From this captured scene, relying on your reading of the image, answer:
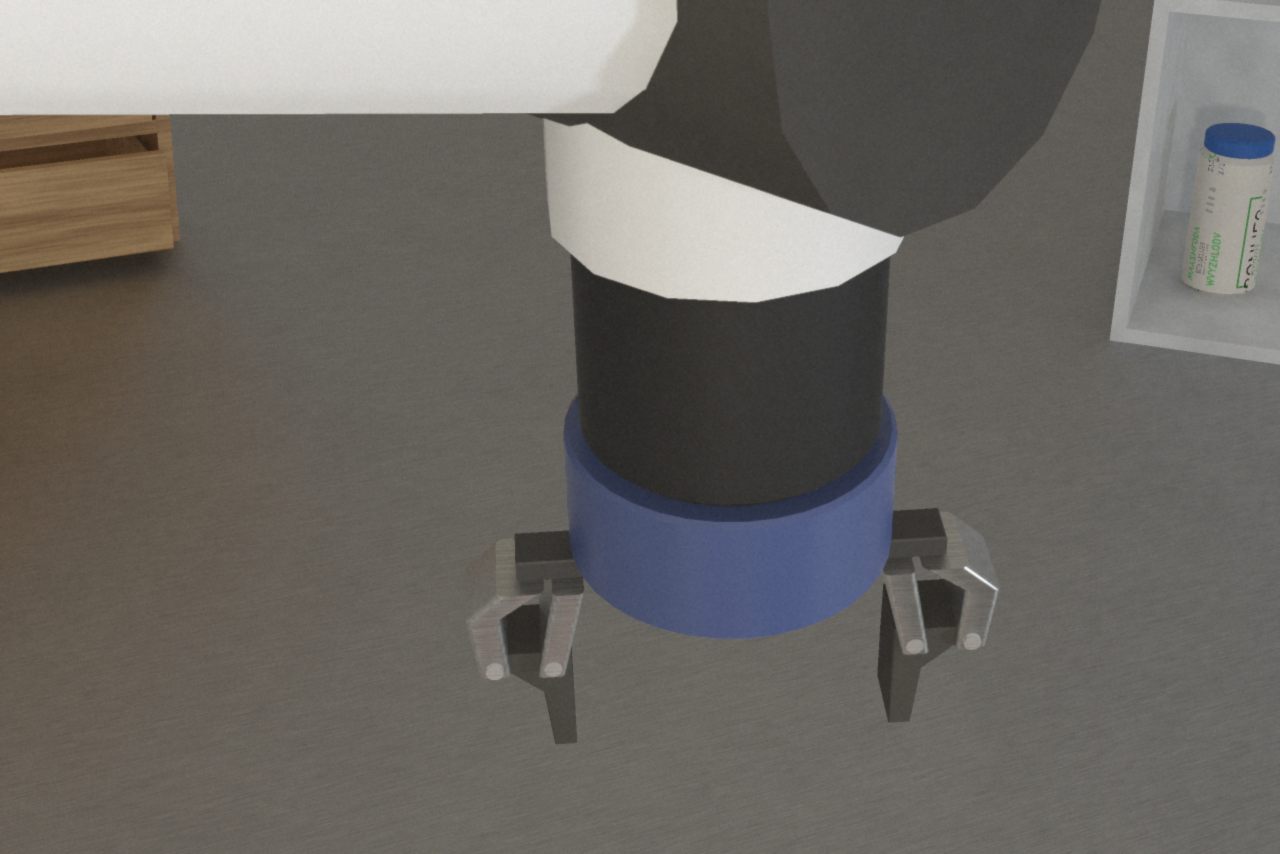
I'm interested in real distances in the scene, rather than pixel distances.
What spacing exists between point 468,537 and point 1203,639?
0.485m

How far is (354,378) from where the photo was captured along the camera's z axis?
1.610 meters

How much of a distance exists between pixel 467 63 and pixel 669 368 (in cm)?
11.7

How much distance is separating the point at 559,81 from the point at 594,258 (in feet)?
0.244

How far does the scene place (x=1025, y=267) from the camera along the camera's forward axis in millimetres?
1859

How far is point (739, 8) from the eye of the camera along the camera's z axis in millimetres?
353

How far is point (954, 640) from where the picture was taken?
0.531m

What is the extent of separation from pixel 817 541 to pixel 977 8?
0.447 ft

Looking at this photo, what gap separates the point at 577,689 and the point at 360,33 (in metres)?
0.918

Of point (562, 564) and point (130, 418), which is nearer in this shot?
point (562, 564)

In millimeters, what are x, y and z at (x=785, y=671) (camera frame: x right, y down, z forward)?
(88, 149, 1238)

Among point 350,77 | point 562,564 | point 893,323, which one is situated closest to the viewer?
point 350,77

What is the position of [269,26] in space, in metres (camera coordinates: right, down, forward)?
(-0.057, -0.061, 0.312)

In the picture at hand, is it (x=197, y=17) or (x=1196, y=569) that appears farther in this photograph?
(x=1196, y=569)

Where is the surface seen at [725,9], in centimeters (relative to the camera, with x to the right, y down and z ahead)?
(1.5, -7.3, 35.6)

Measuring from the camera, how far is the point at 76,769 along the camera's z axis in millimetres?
1133

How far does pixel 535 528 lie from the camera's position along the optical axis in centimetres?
139.4

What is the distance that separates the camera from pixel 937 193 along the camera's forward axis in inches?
15.86

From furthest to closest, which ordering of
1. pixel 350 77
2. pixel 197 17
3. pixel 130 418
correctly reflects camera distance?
pixel 130 418, pixel 350 77, pixel 197 17

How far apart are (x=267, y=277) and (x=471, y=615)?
1.328m

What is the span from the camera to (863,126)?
1.241 ft

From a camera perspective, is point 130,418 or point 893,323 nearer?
point 130,418

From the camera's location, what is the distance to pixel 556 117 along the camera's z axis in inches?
16.71
